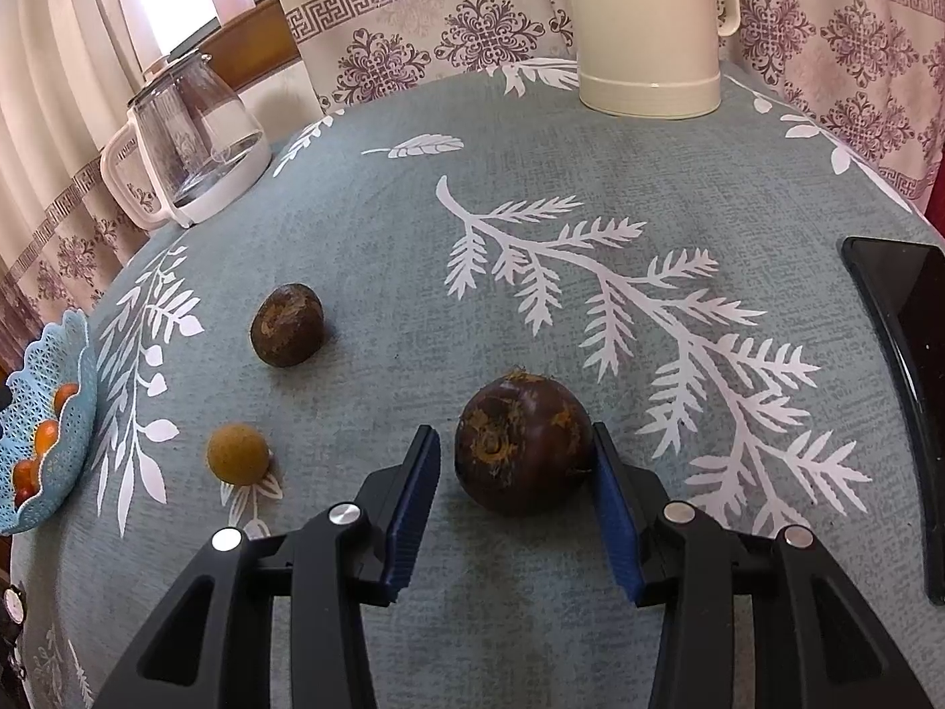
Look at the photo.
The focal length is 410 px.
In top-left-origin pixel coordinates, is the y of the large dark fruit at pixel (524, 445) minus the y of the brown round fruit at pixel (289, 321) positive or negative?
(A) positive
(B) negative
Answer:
A
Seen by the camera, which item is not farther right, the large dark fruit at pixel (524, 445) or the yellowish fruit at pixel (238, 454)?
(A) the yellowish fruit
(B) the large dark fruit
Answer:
A
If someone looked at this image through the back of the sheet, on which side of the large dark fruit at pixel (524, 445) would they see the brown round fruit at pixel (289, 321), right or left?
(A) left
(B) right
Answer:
B
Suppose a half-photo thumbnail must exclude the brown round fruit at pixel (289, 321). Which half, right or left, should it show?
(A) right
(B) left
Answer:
A
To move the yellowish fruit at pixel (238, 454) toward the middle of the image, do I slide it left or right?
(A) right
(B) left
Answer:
A
